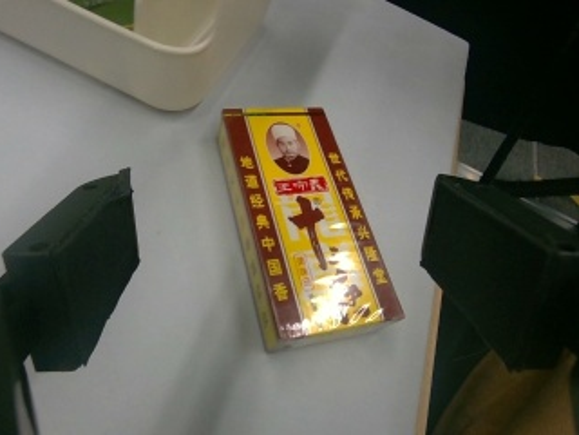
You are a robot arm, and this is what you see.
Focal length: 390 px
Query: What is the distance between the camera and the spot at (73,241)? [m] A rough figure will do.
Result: 0.07 m
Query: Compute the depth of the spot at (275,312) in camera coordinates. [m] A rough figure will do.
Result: 0.16 m
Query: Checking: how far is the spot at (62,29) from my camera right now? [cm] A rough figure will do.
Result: 18 cm
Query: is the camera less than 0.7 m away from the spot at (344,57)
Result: yes
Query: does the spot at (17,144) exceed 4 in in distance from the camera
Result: yes
